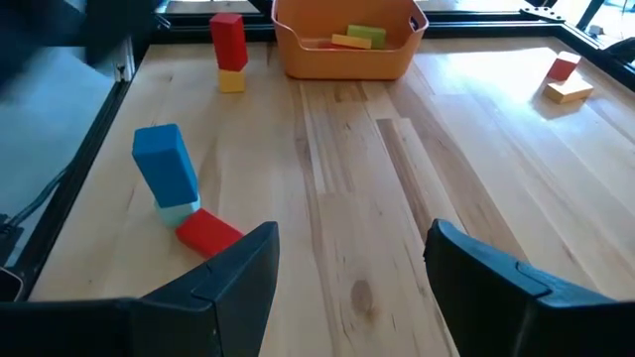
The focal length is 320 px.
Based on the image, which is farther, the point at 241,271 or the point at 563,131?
the point at 563,131

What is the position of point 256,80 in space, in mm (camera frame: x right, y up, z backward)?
(-95, 138, -453)

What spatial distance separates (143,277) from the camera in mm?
254

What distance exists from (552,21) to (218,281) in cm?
77.4

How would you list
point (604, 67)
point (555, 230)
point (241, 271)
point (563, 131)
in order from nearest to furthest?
point (241, 271)
point (555, 230)
point (563, 131)
point (604, 67)

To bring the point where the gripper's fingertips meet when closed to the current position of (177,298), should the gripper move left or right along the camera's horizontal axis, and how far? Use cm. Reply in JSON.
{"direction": "left", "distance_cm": 3.8}

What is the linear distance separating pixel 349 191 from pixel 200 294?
0.268 metres

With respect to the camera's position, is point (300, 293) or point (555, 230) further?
point (555, 230)

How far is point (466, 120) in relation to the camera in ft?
1.357

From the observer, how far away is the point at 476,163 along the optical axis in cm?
36.1

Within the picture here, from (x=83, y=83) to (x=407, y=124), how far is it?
17.09 inches

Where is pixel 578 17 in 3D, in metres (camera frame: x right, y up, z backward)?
(2.197, 1.392, -2.754)

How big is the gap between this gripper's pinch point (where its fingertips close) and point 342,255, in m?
0.174

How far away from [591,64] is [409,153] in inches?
16.68

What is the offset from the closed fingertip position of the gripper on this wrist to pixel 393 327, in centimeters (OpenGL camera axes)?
(4.1, -9.2, -12.9)

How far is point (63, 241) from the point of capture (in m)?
0.271

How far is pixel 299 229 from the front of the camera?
11.46 inches

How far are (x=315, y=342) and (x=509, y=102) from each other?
0.409 metres

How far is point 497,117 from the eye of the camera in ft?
1.384

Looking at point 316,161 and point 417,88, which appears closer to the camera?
point 316,161

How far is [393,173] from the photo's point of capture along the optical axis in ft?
1.129

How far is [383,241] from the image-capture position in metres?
0.287

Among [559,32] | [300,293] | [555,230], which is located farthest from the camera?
[559,32]

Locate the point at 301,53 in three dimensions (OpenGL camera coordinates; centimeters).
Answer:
(-3.0, 16.4, -42.0)

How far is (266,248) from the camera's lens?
8.9 cm

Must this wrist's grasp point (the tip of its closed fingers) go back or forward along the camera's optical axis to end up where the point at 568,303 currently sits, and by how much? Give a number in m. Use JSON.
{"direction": "back", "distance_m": 0.055}

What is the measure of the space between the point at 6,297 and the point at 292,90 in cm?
34.6
